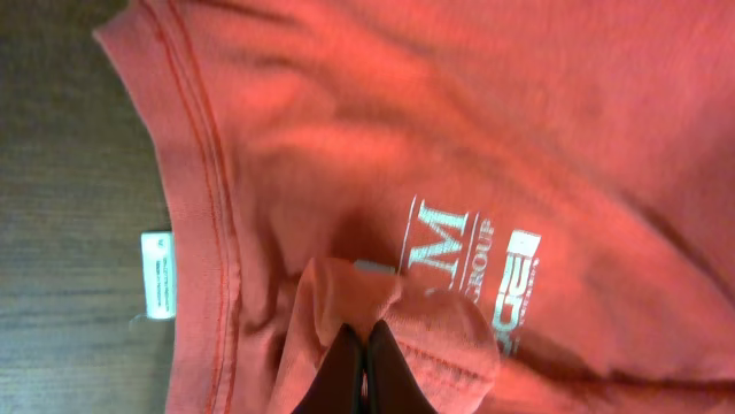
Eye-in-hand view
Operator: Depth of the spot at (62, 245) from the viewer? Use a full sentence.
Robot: The spot at (62, 245) is at a depth of 5.5 inches.
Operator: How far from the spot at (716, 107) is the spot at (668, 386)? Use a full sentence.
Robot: In the real scene, the spot at (668, 386) and the spot at (716, 107) are separated by 6.2 inches, point to point.
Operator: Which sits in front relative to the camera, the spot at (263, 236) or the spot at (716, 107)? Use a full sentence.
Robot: Comparing the spot at (263, 236) with the spot at (716, 107), the nearer to the camera is the spot at (263, 236).
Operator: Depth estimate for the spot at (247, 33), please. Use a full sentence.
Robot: Measured from the camera, the spot at (247, 33) is 5.6 inches away.
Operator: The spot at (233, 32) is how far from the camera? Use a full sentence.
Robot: The distance between the lens and the spot at (233, 32) is 5.6 inches.
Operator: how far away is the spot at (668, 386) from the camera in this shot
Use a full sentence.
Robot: Measured from the camera, the spot at (668, 386) is 8.2 inches away.
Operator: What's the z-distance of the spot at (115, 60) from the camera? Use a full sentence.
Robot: The depth of the spot at (115, 60) is 5.4 inches.
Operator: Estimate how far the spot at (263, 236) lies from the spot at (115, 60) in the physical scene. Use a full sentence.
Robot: As the crow flies, the spot at (115, 60) to the spot at (263, 236) is 3.3 inches.
